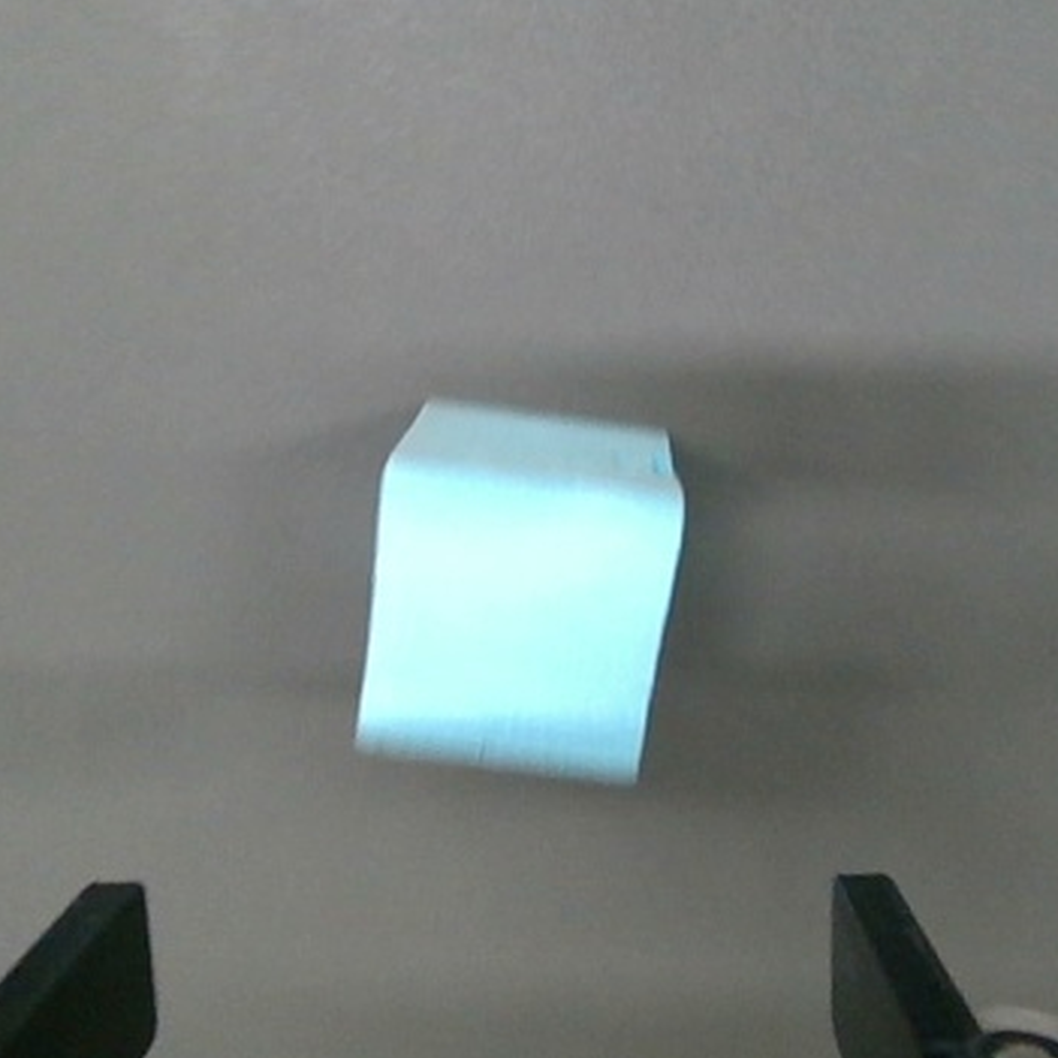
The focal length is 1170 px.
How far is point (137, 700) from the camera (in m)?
0.30
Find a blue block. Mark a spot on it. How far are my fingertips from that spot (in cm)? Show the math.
Where the fingertips would meet: at (496, 955), depth ≈ 16.4 cm
Blue block: at (532, 529), depth ≈ 21.8 cm
Forward = object depth − fingertip depth = 21.8 − 16.4 = 5.4 cm
Right of the fingertips ≈ 0.3 cm
Down from the fingertips ≈ -5.9 cm
Distance = √(forward² + right² + down²) = √(5.4² + 0.3² + (-5.9)²) = 8.0 cm
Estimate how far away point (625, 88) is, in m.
0.26
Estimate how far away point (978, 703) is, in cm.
29.9
